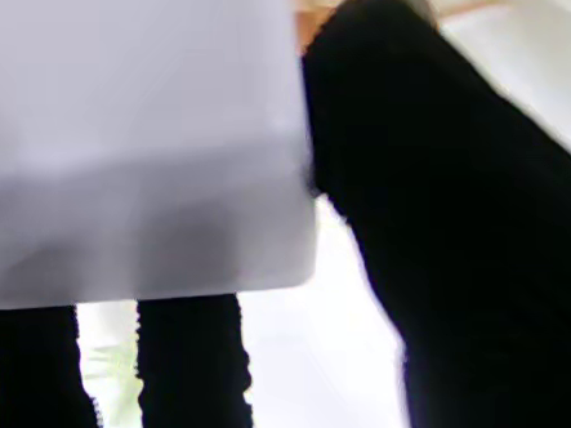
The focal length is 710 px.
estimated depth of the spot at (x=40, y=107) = 75 millimeters
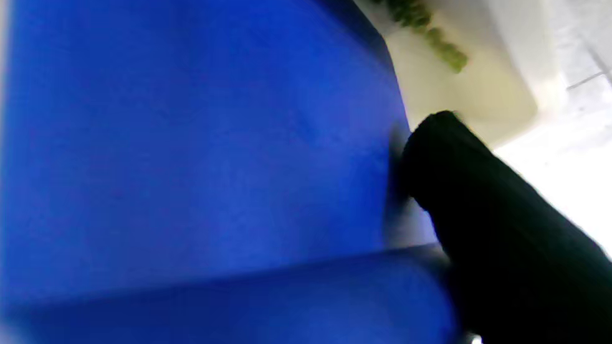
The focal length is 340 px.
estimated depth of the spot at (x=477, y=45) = 149 millimeters
